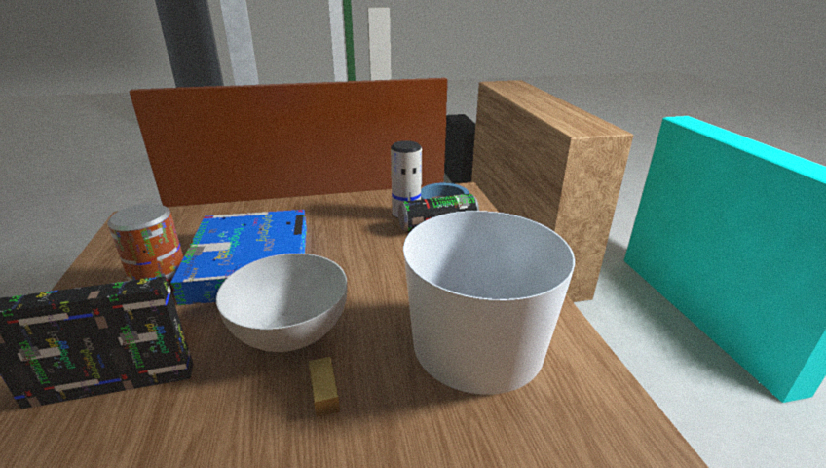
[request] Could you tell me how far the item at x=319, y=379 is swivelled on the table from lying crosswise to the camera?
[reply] 73°
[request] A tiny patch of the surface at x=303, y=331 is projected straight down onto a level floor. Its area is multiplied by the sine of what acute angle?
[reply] 7°
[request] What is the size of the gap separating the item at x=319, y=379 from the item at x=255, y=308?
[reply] 1.9 centimeters
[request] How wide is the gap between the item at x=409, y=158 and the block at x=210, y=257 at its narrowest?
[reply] 15.6 centimeters
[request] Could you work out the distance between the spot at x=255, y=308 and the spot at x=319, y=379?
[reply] 15.8 centimeters
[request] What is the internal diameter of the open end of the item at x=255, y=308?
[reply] 14.4 centimeters
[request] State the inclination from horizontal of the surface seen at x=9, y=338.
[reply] 90°
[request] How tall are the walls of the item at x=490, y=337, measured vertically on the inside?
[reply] 13.0 centimeters
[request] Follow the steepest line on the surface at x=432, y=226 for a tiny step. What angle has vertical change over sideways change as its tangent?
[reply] 86°
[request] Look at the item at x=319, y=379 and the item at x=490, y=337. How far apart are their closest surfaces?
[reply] 9.5 centimeters
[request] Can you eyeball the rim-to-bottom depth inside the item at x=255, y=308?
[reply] 6.7 centimeters
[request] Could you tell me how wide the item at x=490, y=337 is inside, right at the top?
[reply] 17.6 centimeters
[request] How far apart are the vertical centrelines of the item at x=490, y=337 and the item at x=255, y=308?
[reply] 23.1 centimeters
